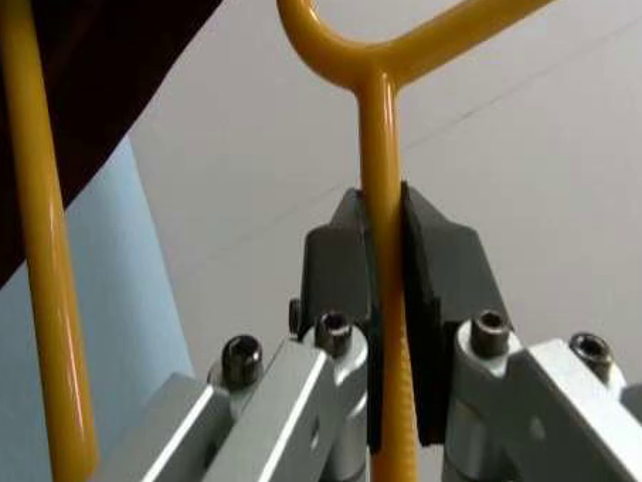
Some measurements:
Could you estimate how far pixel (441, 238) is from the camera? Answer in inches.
4.3 inches

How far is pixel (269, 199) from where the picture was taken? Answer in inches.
29.2 inches

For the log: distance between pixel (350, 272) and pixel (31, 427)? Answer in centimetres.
53.4 centimetres

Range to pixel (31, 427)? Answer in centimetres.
50.6 centimetres

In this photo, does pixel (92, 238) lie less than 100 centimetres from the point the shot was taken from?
yes

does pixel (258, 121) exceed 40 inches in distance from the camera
no

